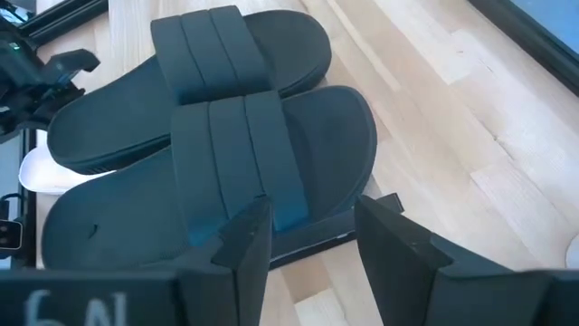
The distance between the lens and the point at column 505, row 251 is twenty-nine centimetres.
Measured from the camera, the farther of the point at column 54, row 100 and the point at column 562, row 260 is the point at column 54, row 100.
The point at column 431, row 212 lies at roughly thirty-two centimetres from the camera.
As the crow flies, the point at column 562, row 260 to the point at column 322, row 281 is twenty-three centimetres.
The point at column 87, row 169 has a depth from the camera of twenty-four centimetres.
Relative to the camera, the point at column 49, row 237 sits at a depth of twenty-one centimetres.
The camera sees the point at column 322, row 281 at a depth of thirty-two centimetres.
